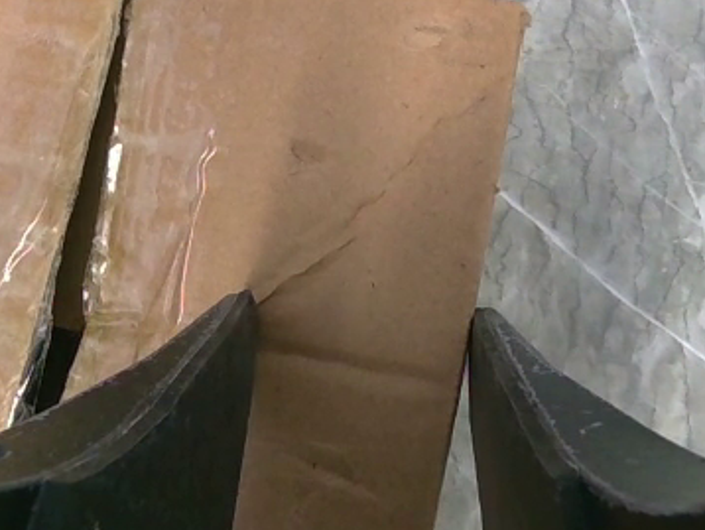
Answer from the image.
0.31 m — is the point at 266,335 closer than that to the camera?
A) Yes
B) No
A) Yes
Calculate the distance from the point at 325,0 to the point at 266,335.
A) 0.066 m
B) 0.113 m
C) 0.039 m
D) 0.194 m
A) 0.066 m
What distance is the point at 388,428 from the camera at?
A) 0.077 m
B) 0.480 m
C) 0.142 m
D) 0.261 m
C) 0.142 m
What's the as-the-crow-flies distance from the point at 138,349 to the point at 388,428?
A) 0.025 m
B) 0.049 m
B) 0.049 m
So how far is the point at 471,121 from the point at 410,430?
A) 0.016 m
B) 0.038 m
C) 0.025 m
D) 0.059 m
D) 0.059 m
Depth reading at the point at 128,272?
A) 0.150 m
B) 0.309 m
A) 0.150 m
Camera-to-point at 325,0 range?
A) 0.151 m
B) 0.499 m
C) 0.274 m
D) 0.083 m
A) 0.151 m
